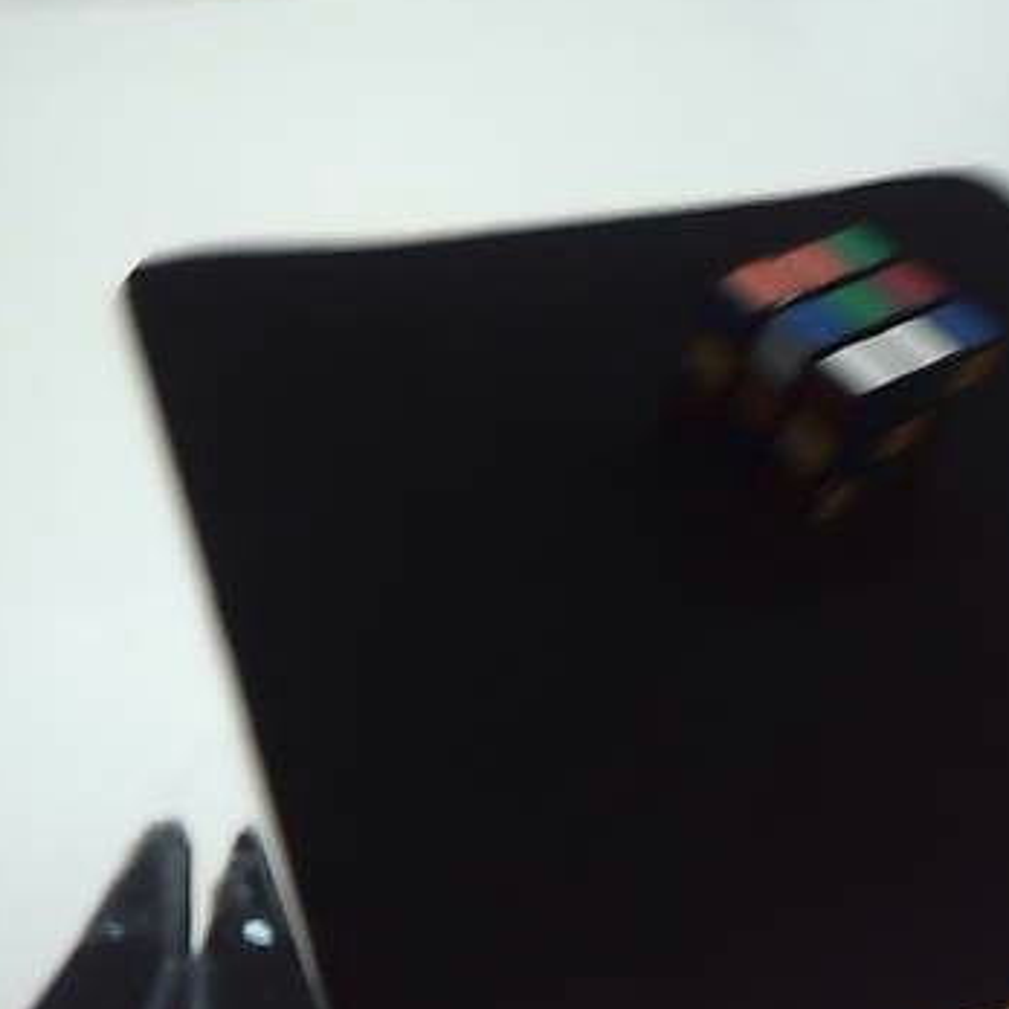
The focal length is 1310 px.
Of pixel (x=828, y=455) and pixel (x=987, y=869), pixel (x=828, y=455) is higher.
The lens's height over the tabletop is 29cm.
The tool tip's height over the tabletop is 20cm.
